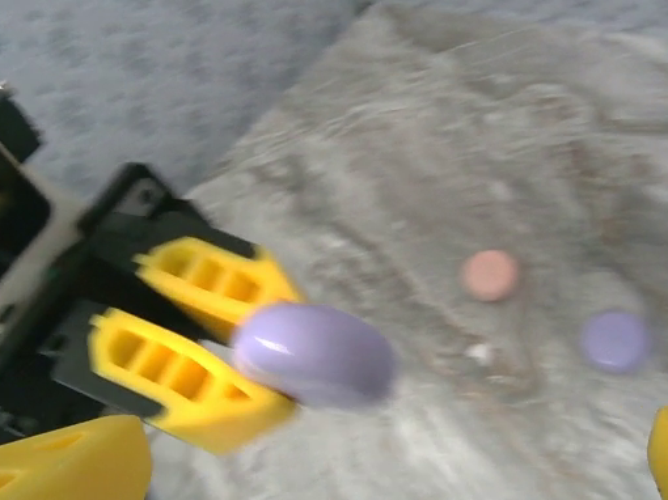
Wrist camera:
Operator: Numbering them 1 and 2 from the left in this photo, which gets number 1, the purple disc at (614,339) or the pink disc at (490,274)?
a. the pink disc
b. the purple disc
Robot: a.
Operator: To guard the purple disc at (614,339) against a sideways collision with the pink disc at (490,274), on which side of the purple disc at (614,339) should a bumper go, right or left?
a. left
b. right
Robot: a.
